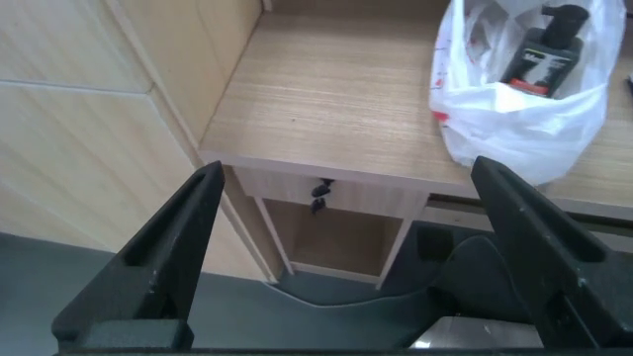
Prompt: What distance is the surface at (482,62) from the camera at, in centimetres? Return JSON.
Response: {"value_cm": 45.5}

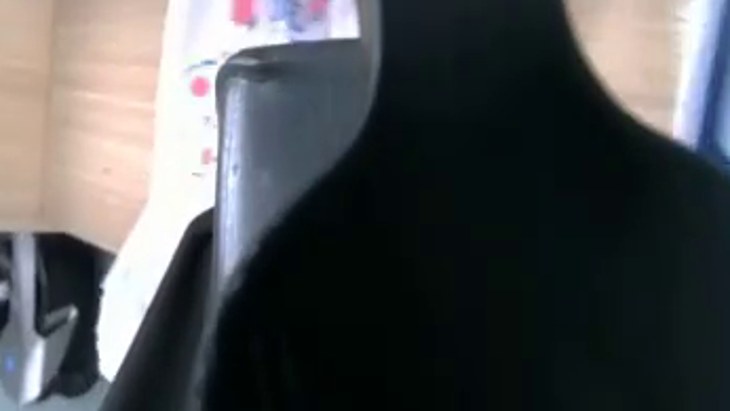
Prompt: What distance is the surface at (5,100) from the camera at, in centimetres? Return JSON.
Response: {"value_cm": 62.0}

